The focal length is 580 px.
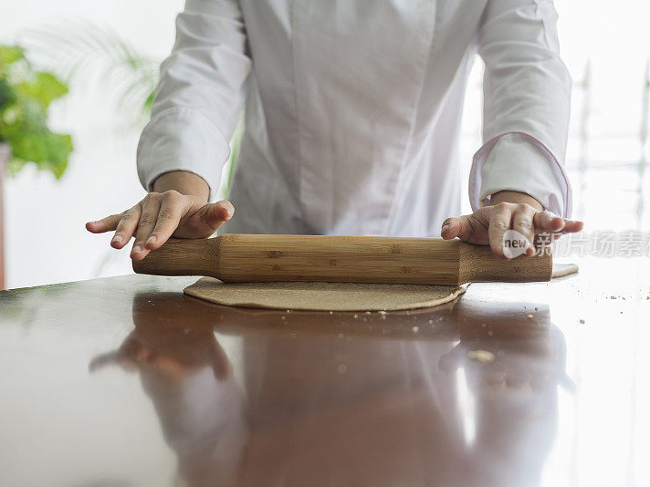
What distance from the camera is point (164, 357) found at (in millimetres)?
406

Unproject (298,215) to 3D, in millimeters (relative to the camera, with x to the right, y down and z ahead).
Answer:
(-54, -56, 1178)

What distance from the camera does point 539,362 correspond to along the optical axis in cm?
39

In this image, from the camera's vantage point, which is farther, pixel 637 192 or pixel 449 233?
pixel 637 192

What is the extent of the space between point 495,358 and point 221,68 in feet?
2.70

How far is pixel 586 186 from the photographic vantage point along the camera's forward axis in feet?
14.3

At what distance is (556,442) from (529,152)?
2.21 ft

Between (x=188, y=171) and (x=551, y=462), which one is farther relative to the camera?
(x=188, y=171)

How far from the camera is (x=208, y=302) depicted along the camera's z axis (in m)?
0.65

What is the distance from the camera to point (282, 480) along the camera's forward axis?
0.21 metres

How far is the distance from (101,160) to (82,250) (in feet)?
1.46

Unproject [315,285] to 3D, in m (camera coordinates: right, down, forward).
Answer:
(-0.01, 0.05, 0.74)

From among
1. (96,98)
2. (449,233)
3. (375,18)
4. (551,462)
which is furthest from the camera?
(96,98)

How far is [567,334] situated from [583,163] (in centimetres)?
428

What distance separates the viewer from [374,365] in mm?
376

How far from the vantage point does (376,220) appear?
46.7 inches

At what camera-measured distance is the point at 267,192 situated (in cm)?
120

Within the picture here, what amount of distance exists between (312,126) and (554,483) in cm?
96

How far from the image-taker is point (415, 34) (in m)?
1.03

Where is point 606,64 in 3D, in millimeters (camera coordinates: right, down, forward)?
(1972, -1256, 4014)

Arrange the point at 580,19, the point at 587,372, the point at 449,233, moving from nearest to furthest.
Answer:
the point at 587,372
the point at 449,233
the point at 580,19

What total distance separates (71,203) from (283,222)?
1.79 meters

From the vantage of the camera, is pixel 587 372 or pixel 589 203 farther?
pixel 589 203
